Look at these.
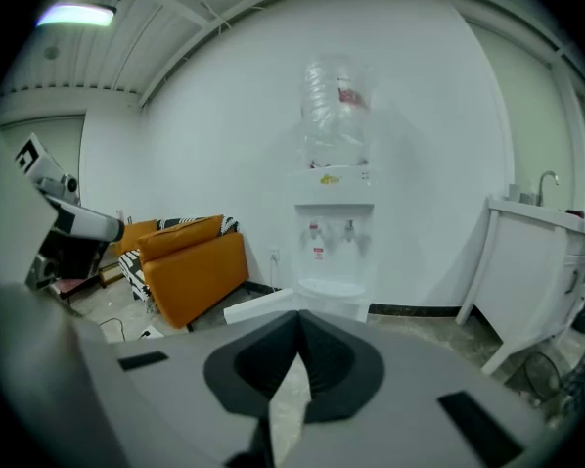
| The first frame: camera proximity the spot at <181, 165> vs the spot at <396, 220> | The spot at <396, 220> |
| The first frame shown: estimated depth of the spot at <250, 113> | 825 mm |
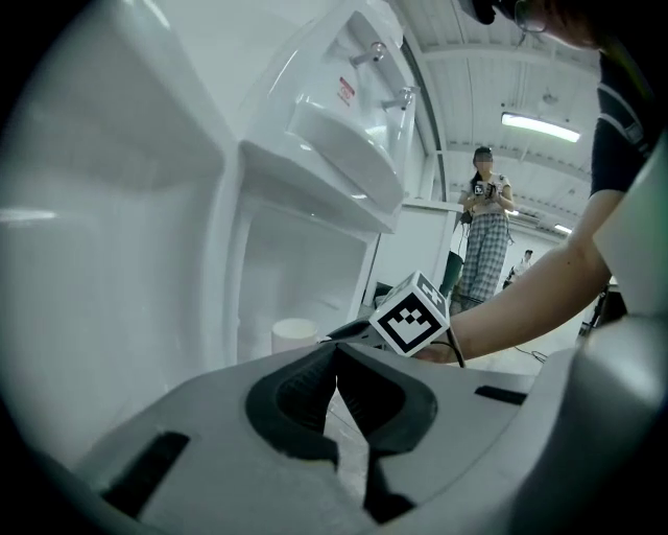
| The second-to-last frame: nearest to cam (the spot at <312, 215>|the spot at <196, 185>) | The spot at <312, 215> |
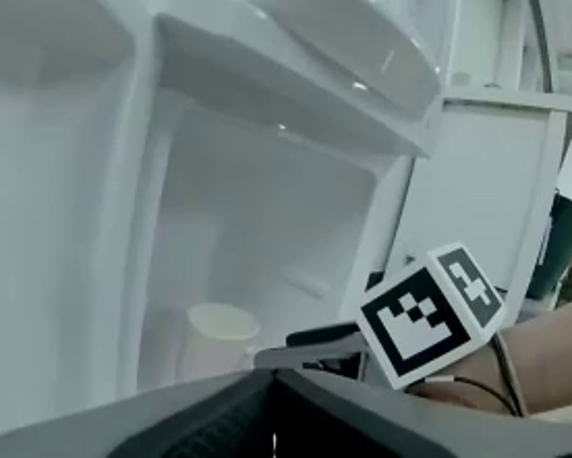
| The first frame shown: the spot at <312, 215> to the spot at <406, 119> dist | 724 mm |
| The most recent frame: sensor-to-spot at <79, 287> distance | 129 mm |
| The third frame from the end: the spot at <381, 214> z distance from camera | 381 mm |
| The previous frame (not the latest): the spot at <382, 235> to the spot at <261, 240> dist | 935 mm |
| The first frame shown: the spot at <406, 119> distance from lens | 519 mm |
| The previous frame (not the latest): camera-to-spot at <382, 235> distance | 1083 mm |
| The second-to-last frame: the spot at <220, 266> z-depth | 105 mm |
